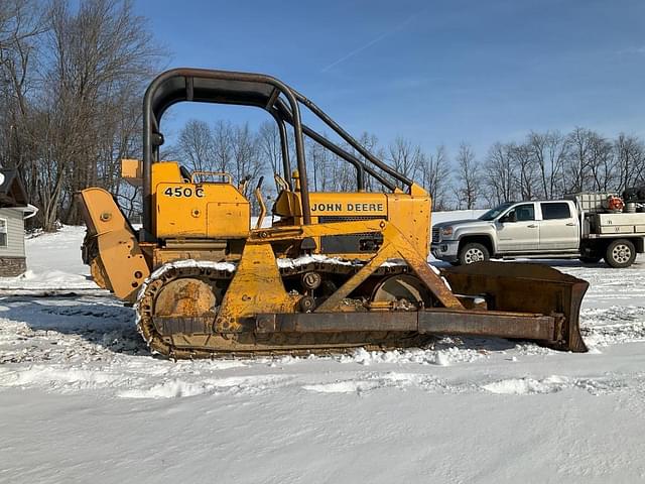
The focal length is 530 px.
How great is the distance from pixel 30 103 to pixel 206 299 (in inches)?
1676

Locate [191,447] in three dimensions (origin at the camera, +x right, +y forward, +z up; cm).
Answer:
(-75, 304, -118)

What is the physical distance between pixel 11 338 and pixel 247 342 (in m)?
3.11

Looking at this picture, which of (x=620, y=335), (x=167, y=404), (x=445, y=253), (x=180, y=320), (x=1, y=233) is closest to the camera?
(x=167, y=404)

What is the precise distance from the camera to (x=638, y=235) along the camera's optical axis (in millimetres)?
15203

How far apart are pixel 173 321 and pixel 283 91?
96.2 inches

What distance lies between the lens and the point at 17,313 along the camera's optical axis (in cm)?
804

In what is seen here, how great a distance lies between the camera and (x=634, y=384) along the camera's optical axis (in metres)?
4.03

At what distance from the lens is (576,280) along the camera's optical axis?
17.0 feet

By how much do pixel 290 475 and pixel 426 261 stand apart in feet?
10.2

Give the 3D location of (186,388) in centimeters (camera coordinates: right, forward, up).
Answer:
(-105, 408, -113)

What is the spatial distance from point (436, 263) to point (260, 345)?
13440mm

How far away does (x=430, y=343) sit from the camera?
539cm

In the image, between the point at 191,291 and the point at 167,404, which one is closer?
the point at 167,404

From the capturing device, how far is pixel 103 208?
214 inches

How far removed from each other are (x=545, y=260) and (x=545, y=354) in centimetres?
1374

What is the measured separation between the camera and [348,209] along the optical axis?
566cm

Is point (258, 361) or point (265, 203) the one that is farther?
point (265, 203)

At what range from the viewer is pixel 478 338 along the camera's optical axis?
5867 millimetres

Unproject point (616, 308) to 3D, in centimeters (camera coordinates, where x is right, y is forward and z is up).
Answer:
(438, 787, -98)

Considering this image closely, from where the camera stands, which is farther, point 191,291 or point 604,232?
point 604,232

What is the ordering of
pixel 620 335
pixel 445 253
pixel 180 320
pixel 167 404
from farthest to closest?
pixel 445 253 > pixel 620 335 > pixel 180 320 > pixel 167 404

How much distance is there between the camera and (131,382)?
430 cm
